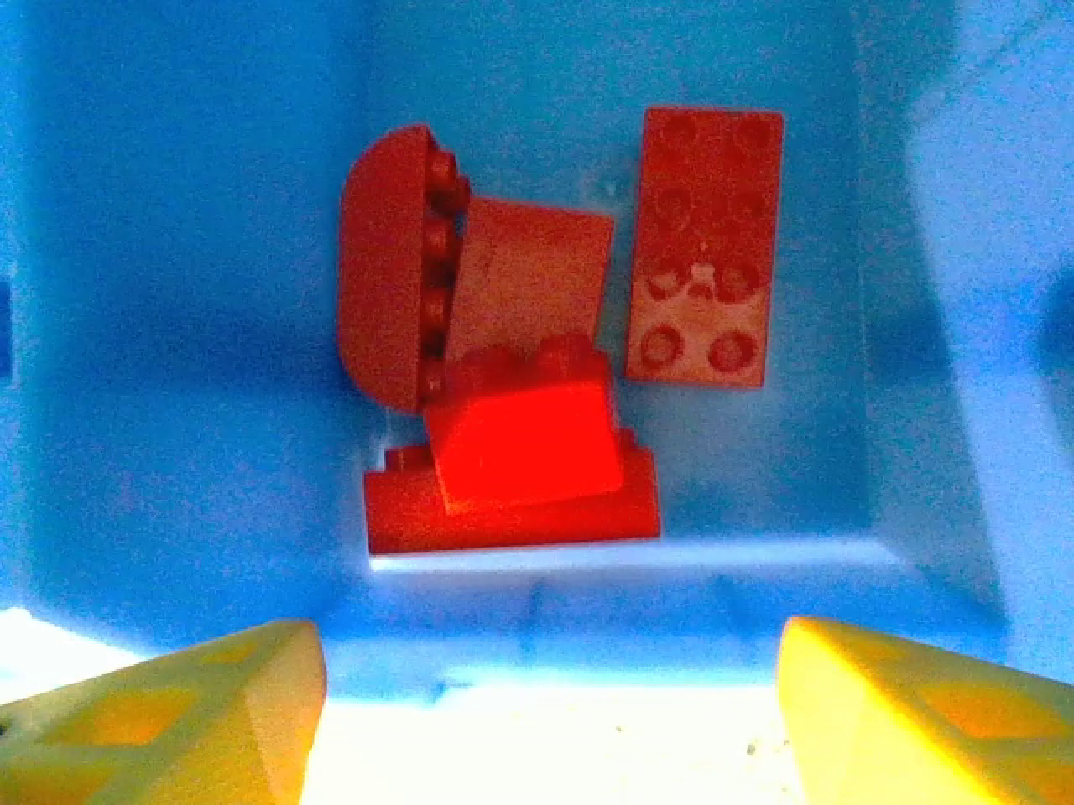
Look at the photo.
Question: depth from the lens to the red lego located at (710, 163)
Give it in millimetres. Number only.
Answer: 145

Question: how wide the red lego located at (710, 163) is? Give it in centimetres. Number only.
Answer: 3.0

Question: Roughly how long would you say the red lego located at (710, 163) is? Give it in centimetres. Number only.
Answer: 6.0

